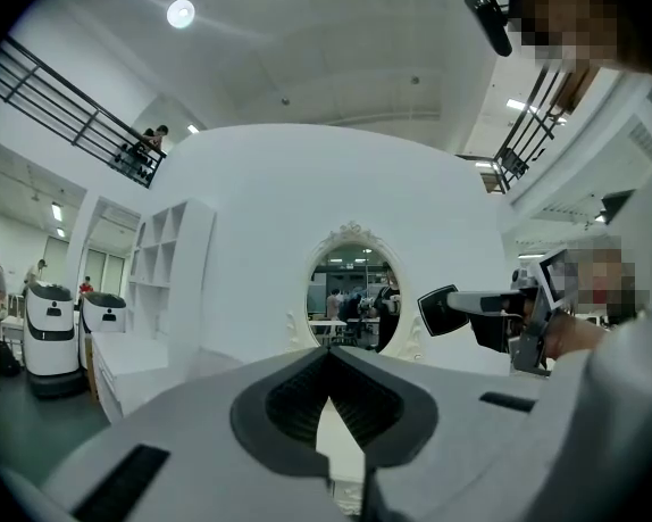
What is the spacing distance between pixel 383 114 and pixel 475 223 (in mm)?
4972

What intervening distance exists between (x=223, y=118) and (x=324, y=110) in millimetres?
2632

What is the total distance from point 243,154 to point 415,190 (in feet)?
4.78

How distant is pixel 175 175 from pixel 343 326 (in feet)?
8.81

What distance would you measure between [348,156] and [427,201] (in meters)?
0.58

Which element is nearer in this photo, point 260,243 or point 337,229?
point 337,229

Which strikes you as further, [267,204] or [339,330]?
[267,204]

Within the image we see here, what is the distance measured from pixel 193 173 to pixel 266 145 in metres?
1.01

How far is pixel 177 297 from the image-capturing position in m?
0.88

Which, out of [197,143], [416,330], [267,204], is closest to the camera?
[416,330]

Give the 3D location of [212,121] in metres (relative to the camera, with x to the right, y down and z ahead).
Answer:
(-2.724, -3.426, 3.026)

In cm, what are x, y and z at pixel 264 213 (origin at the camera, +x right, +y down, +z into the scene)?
(-40.9, -31.8, 107.8)

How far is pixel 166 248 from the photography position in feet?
3.23

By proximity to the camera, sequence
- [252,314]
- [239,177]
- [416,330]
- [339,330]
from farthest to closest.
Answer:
[239,177] > [252,314] > [339,330] > [416,330]

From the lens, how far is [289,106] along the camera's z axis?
3.51 metres

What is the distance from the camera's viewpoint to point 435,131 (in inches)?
152.31

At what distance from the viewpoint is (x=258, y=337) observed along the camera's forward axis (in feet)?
2.90

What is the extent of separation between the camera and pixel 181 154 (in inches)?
72.74

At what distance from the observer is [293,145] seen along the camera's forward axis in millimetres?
1183

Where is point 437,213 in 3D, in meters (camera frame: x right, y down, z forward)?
(0.583, -0.251, 0.791)

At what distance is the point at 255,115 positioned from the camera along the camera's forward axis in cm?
357.2

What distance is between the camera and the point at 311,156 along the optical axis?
1.10 meters
